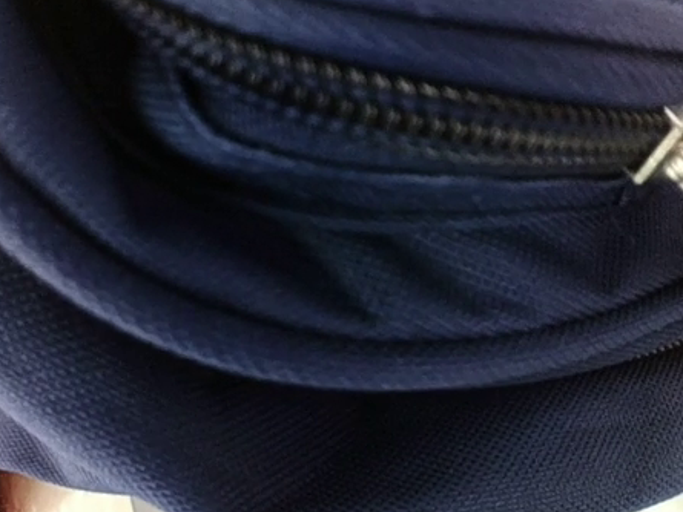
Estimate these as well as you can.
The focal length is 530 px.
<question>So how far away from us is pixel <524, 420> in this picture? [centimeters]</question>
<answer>7.7 cm</answer>
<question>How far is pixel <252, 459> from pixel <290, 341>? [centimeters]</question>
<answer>1.9 cm</answer>
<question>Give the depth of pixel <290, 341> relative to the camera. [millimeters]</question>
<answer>65 mm</answer>
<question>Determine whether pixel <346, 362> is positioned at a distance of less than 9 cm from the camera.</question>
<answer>Yep</answer>
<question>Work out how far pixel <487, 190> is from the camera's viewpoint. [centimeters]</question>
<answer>6.2 cm</answer>
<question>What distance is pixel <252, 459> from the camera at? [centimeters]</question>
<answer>6.9 cm</answer>
